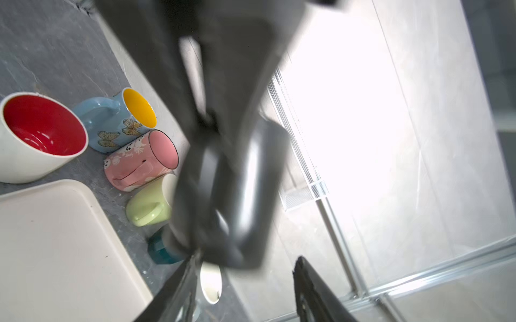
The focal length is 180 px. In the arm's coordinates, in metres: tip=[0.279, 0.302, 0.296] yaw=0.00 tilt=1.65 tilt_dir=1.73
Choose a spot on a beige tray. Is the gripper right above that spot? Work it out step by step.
Beige tray: pixel (70, 276)
Going straight down, the gripper lands at: (249, 264)
Offset right in the picture ≈ 0.008 m, after correcting for the viewing angle (in raw pixels, the point is left of the landing spot)
Offset up in the picture ≈ 0.116 m, after correcting for the viewing angle (in raw pixels, the point is below the landing spot)
Picture right, in the arm's axes = (cos(yaw), sin(yaw)) = (cos(0.00), sin(0.00)) = (1.000, 0.000)
Picture up, in the arm's axes = (-sin(yaw), cos(yaw)) = (0.000, 1.000)
Move = offset right × picture right + offset up × picture up = 0.008 × (1.000, 0.000) + 0.116 × (0.000, 1.000) = (0.008, 0.116) m
Goal = tip + move = (0.279, 0.302) + (0.008, 0.116) = (0.287, 0.418) m
Length of the move = √(0.008² + 0.116²) = 0.116 m
Lined up (within 0.02 m)? 0.116 ≥ 0.02, so no
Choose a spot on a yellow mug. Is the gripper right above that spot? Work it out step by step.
Yellow mug: pixel (149, 207)
Going straight down, the gripper lands at: (249, 264)
Offset right in the picture ≈ -0.002 m
Offset up in the picture ≈ 0.213 m
Picture right, in the arm's axes = (cos(yaw), sin(yaw)) = (cos(0.00), sin(0.00)) = (1.000, 0.000)
Picture up, in the arm's axes = (-sin(yaw), cos(yaw)) = (0.000, 1.000)
Move = offset right × picture right + offset up × picture up = -0.002 × (1.000, 0.000) + 0.213 × (0.000, 1.000) = (-0.002, 0.213) m
Goal = tip + move = (0.279, 0.302) + (-0.002, 0.213) = (0.277, 0.515) m
Length of the move = √((-0.002)² + 0.213²) = 0.213 m
Lined up (within 0.02 m)? 0.213 ≥ 0.02, so no
